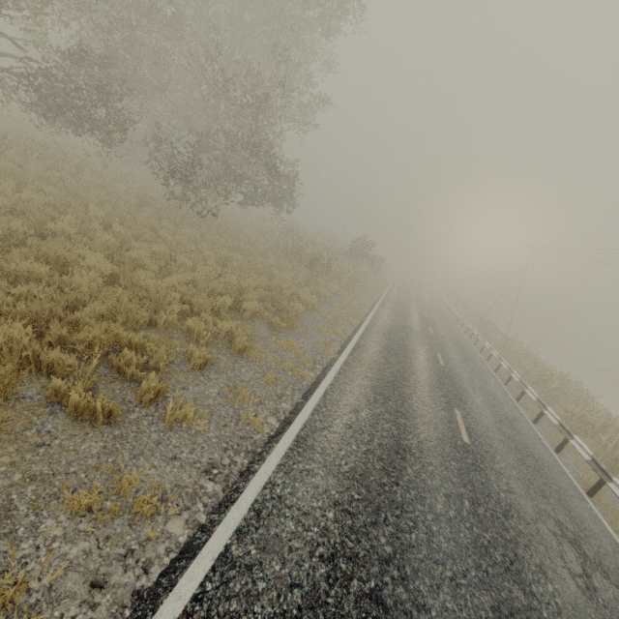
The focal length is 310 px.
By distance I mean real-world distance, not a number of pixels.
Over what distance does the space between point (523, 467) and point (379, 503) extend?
18.2ft

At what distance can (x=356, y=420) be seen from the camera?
6359 millimetres

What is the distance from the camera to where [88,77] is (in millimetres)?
11125

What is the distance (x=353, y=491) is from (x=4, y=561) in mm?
3791

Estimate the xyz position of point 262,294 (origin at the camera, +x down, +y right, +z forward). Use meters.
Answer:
(-0.54, -1.68, 11.08)

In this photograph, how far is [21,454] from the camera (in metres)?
3.27

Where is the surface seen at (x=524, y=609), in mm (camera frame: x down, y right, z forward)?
(3868, 2772, 3986)

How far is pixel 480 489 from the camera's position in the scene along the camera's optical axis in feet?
19.6

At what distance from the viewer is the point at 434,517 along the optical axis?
15.6 ft

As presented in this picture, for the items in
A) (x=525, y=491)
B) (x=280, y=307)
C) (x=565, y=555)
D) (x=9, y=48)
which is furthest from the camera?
(x=9, y=48)

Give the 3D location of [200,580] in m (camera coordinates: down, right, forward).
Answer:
(2.49, -1.00, 2.85)

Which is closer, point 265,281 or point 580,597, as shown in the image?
point 580,597

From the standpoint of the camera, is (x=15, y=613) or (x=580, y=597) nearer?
(x=15, y=613)

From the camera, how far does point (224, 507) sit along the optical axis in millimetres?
3621

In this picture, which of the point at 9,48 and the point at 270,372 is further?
the point at 9,48

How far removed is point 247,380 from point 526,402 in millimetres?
14987

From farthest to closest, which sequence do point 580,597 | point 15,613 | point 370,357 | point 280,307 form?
point 280,307 → point 370,357 → point 580,597 → point 15,613

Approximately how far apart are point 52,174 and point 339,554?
16.4 metres

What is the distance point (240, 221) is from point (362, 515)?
22.7 m

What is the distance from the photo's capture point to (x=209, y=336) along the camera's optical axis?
686cm

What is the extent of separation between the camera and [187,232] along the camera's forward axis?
1351 centimetres

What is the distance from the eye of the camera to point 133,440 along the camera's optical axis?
3982mm
